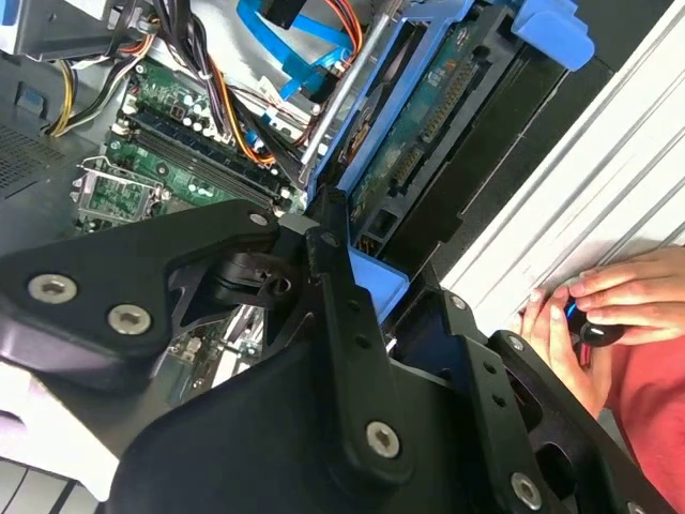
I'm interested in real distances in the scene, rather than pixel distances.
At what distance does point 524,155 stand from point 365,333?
0.171 m

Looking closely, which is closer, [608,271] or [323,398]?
[323,398]

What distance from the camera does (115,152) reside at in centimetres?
37.5

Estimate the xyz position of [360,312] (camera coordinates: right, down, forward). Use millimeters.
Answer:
(4, 12, 89)

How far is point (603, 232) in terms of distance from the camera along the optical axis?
43.1cm

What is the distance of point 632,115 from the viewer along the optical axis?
1.222ft

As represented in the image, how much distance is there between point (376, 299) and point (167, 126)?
0.298 meters

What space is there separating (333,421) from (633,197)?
0.459 m

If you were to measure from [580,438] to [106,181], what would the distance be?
41.4cm

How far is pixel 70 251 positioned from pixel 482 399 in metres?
0.079

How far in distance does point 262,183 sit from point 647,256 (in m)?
0.384

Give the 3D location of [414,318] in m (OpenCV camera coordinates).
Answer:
(0.023, 0.019, 0.129)

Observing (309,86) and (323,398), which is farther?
(309,86)

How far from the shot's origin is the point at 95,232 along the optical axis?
77 mm

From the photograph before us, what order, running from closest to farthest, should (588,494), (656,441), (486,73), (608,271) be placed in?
(588,494) < (486,73) < (608,271) < (656,441)

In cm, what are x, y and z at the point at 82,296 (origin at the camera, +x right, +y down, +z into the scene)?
(-4.0, 0.6, 6.5)

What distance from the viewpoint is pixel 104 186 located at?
0.390 meters

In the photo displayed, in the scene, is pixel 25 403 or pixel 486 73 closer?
pixel 25 403

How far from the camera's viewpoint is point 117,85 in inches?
13.52

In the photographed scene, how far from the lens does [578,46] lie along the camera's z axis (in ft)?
0.325

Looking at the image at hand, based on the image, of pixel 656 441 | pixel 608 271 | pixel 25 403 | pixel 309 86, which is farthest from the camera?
pixel 656 441

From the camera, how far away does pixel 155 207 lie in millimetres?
400

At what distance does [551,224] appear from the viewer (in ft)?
1.401
